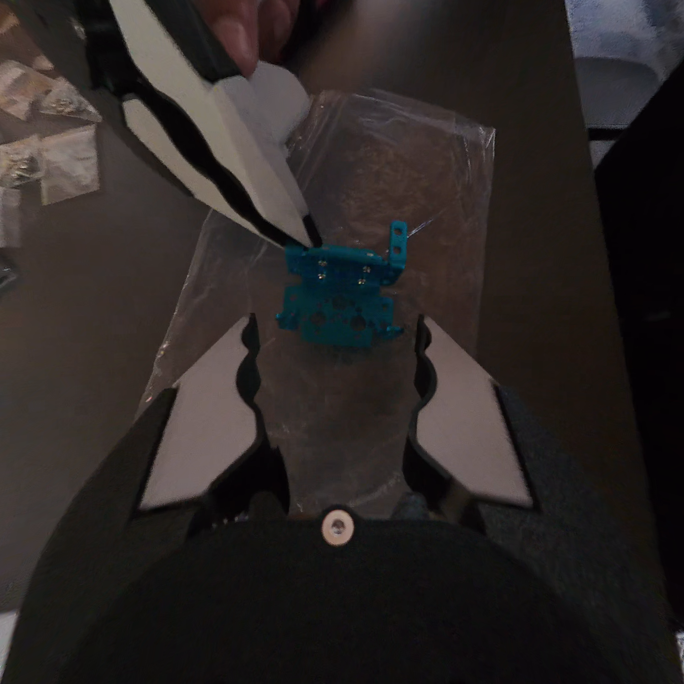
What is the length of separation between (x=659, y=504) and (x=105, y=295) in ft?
1.061

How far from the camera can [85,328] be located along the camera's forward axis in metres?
0.170

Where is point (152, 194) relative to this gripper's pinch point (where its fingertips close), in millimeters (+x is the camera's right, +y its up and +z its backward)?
(-126, 84, -39)

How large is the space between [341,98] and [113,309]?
21.0 cm

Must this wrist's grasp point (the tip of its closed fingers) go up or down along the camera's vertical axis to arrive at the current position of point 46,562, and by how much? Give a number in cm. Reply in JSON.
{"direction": "down", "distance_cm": 5.3}

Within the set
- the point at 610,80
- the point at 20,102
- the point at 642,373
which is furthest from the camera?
the point at 610,80

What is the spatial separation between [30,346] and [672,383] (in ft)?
1.153

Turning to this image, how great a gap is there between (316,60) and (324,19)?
4.3cm

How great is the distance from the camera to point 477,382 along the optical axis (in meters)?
0.090

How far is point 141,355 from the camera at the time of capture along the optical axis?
16.5 cm

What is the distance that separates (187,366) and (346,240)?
120 mm

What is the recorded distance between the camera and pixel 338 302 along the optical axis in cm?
14.9

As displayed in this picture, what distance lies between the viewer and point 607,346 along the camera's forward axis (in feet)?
0.519

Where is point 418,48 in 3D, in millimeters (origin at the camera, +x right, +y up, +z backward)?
(58, 221, -216)

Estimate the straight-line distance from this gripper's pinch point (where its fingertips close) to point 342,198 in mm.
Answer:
85

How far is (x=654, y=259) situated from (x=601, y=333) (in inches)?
1.90

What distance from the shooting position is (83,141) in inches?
8.03

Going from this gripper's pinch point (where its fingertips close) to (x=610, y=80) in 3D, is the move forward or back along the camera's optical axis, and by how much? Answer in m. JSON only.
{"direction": "forward", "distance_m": 0.154}

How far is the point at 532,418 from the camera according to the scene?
0.078 meters

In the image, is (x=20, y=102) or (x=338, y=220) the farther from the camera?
(x=20, y=102)

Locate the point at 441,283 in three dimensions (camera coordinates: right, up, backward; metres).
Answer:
(0.059, 0.035, -0.170)

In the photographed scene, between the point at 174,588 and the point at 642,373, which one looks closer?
the point at 174,588

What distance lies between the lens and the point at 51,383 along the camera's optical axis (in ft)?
0.532

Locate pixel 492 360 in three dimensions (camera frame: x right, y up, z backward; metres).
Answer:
(0.083, -0.010, -0.158)

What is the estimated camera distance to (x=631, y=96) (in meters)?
0.303

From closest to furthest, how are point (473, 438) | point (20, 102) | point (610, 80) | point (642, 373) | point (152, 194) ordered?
point (473, 438)
point (642, 373)
point (152, 194)
point (20, 102)
point (610, 80)

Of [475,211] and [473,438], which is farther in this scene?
[475,211]
